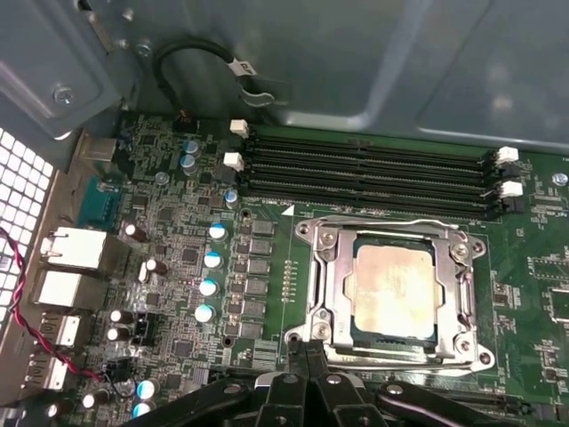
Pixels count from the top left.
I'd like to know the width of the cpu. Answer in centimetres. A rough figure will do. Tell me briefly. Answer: Best guess: 4 centimetres.
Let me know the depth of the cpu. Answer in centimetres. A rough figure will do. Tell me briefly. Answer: About 17 centimetres from the camera.
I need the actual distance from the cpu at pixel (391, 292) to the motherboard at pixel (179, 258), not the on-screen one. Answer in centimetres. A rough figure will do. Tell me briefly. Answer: About 11 centimetres.
